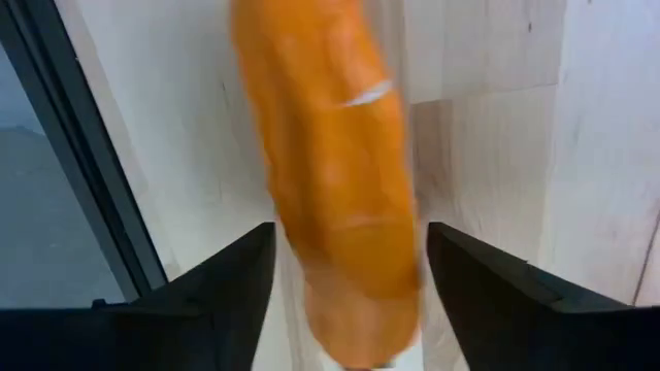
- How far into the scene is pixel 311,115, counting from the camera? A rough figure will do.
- 69 millimetres.
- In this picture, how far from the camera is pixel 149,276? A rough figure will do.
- 131 millimetres.
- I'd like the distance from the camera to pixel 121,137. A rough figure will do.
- 110 millimetres.
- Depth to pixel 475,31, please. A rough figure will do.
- 94 millimetres.
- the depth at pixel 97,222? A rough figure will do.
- 122 millimetres.
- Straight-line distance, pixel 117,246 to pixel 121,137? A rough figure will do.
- 44 millimetres.
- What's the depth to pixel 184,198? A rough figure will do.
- 118 millimetres.
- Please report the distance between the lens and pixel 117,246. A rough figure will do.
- 126 millimetres.
